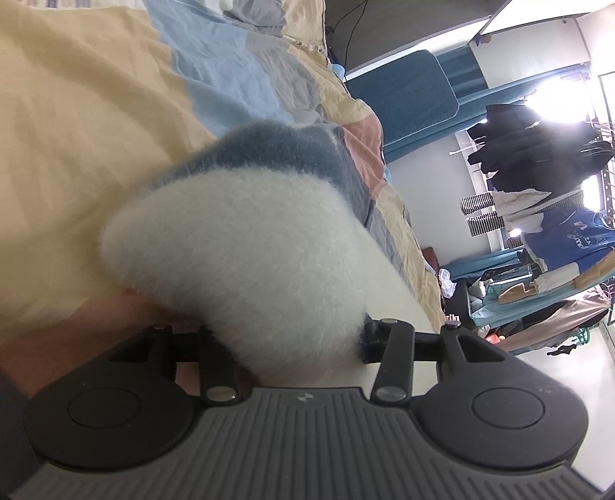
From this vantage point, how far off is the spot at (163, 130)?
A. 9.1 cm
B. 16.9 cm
B.
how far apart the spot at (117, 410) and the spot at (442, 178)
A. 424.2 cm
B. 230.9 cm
B.
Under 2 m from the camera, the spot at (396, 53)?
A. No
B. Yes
B.
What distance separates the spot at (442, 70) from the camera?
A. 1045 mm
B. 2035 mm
A.
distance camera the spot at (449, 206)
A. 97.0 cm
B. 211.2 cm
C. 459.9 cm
B.
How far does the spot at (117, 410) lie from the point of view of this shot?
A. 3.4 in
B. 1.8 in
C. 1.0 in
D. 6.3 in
B.
